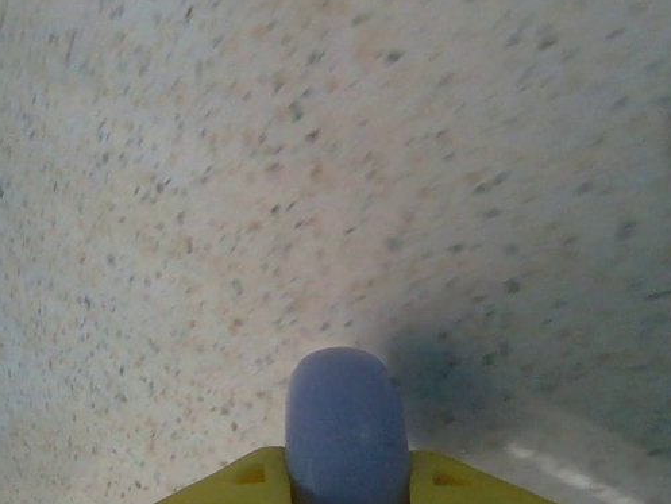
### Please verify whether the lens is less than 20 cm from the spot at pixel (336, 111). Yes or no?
yes

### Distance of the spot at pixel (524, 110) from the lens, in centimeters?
9.7 cm or so.

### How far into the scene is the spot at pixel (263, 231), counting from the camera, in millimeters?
Maybe 141 mm.

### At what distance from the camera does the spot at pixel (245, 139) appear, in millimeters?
Estimated at 140 mm.

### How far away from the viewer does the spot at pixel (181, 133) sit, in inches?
Somewhere near 6.1 in.

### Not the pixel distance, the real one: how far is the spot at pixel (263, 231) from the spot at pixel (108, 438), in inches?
Roughly 5.1 in in a straight line.

